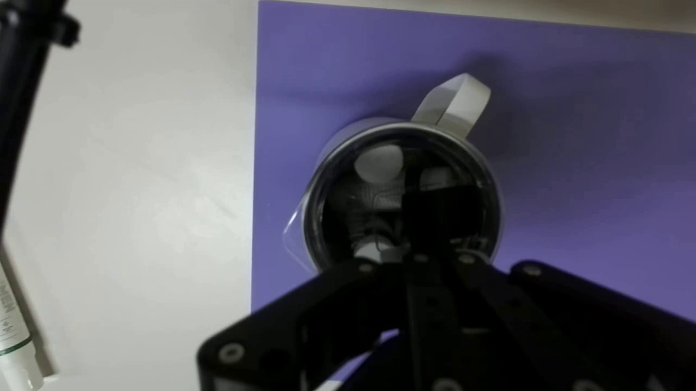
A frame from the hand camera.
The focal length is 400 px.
The depth of the spot at pixel [467, 26] is 24.7 cm.
The camera sees the spot at pixel [126, 102] at a depth of 25.4 cm.
Between the spot at pixel [404, 240] and the spot at pixel [160, 156], the one more in the foreground is the spot at pixel [404, 240].
The z-distance from the camera to the spot at pixel [161, 170] is 26.4 cm.
From the lens, the spot at pixel [258, 254] is about 27.8 cm away.
A straight line from the spot at pixel [258, 254] to the spot at pixel [161, 170] would be 8.5 cm long.
The z-distance from the camera to the spot at pixel [60, 352] is 29.4 cm.
Going straight from the spot at pixel [404, 240] to the spot at pixel [160, 156] covers 18.0 cm.
